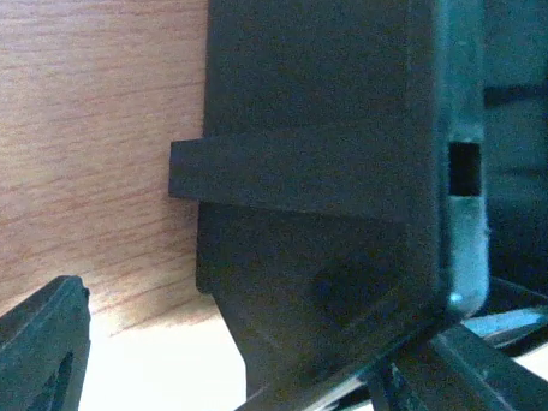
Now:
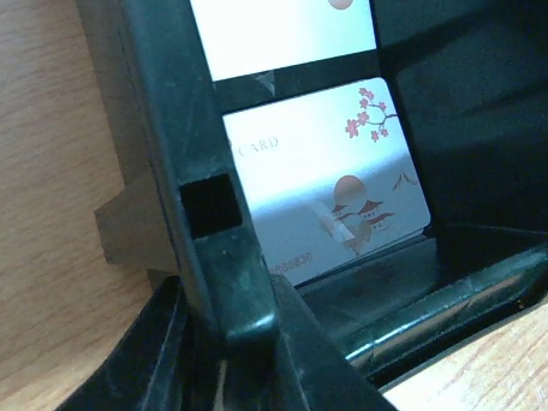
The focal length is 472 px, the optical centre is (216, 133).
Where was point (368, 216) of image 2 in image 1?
hidden
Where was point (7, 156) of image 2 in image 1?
[49, 62]
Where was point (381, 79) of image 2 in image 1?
hidden
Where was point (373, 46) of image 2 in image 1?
hidden
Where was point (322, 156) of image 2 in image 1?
hidden
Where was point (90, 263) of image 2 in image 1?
[108, 203]
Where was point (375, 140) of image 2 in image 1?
hidden
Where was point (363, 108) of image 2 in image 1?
hidden
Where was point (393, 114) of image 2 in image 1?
hidden
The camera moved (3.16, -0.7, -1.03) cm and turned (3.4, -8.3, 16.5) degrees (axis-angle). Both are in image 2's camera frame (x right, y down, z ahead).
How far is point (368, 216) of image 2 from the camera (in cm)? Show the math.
In image 1: hidden, so can't triangulate
Depth ≈ 16.0 cm
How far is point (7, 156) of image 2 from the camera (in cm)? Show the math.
In image 1: (49, 62)
Lens distortion: small
Without the rotation = (49, 62) rotated by (-3.4, 8.3, -16.5) degrees = (114, 131)
Shift in x = 114 - 7 = 107 px
Pixels from centre = 114 - 216 = -102 px
Depth = (focal length · move right - pixels from centre · move ahead) / shift = (472 · 3.16 - (-102) · (-1.03)) / 107 = (1491.52 - 105.06) / 107 = 1386.46 / 107 = 13.0 cm
